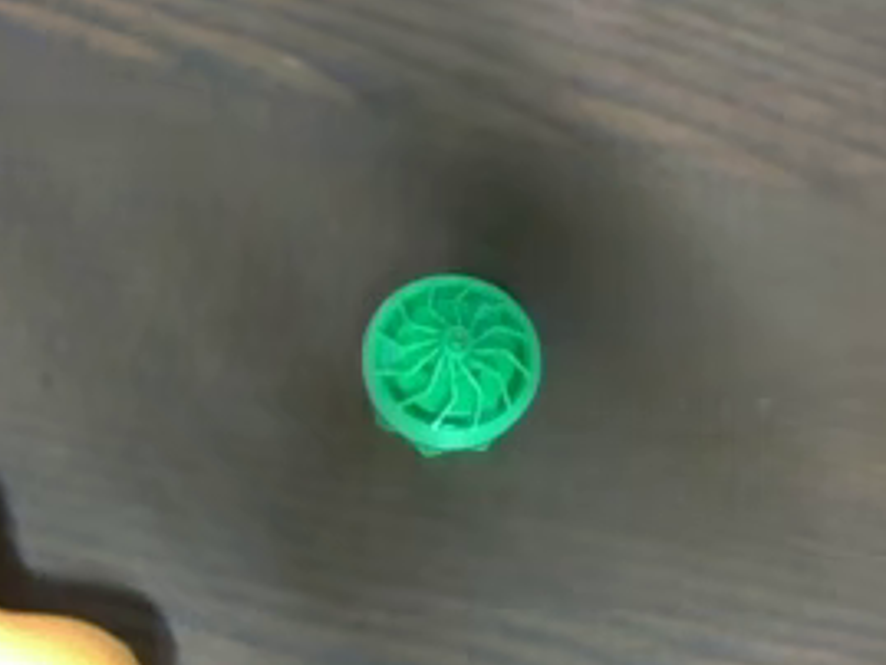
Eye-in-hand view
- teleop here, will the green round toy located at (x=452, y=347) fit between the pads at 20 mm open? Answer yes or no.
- no
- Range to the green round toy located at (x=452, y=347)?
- 30.7 cm
